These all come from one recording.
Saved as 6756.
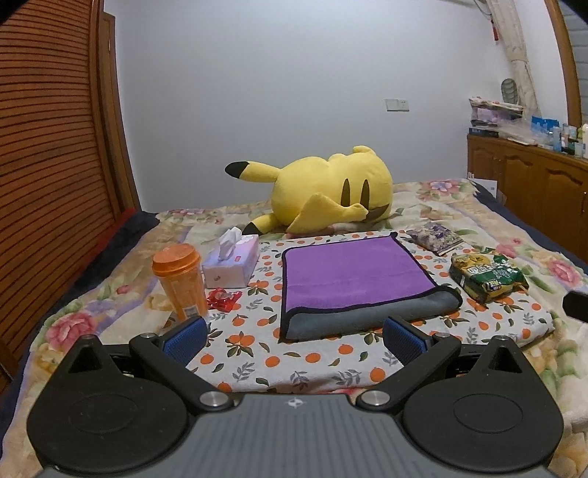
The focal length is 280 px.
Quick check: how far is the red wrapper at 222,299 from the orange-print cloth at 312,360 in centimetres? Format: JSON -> {"answer_cm": 22.3}
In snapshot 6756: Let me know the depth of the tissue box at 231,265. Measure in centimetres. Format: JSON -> {"answer_cm": 54.1}
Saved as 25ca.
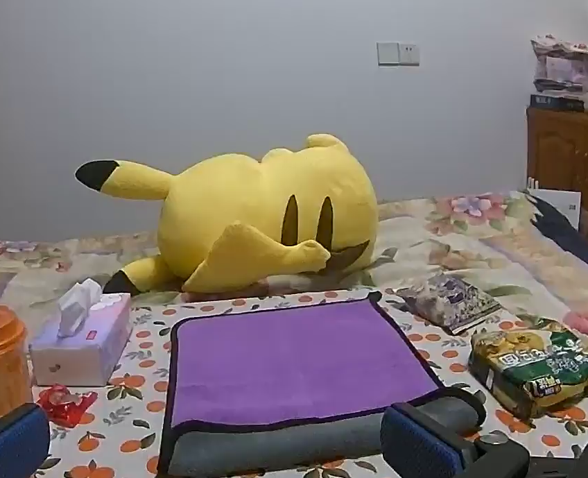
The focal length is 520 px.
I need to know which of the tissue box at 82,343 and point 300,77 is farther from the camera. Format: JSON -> {"answer": "point 300,77"}
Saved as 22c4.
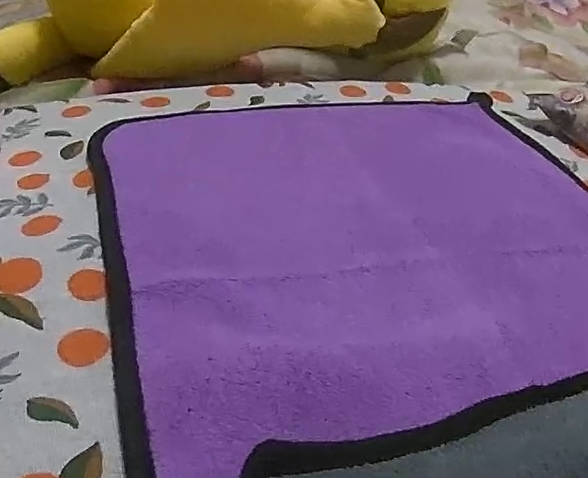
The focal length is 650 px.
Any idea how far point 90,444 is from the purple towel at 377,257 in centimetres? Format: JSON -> {"answer_cm": 15.7}
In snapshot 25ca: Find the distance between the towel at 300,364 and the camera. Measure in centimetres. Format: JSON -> {"answer_cm": 60.0}
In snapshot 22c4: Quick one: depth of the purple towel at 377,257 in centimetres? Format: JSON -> {"answer_cm": 29.9}
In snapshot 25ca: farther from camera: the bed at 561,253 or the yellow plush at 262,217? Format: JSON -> {"answer": "bed"}
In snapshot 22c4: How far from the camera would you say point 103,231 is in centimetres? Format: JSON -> {"answer_cm": 30.2}
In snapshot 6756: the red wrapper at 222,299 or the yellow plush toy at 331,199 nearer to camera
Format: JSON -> {"answer": "red wrapper"}
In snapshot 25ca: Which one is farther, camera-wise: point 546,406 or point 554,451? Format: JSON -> {"answer": "point 546,406"}
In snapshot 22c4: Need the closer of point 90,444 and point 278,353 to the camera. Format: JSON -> {"answer": "point 90,444"}
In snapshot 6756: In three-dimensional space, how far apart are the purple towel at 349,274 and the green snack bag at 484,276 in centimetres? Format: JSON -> {"answer_cm": 27.7}
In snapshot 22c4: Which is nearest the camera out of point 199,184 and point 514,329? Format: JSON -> {"answer": "point 514,329"}
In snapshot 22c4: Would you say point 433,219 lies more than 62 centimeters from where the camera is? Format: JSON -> {"answer": false}
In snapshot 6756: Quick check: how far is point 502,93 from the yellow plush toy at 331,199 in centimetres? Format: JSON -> {"answer_cm": 210.1}
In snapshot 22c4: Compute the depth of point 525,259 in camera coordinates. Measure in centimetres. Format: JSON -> {"answer_cm": 31.4}
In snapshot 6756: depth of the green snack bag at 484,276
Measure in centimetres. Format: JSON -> {"answer_cm": 42.2}
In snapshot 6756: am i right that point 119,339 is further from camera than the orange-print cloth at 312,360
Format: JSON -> {"answer": true}
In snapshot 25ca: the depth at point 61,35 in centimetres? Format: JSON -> {"answer_cm": 169.8}
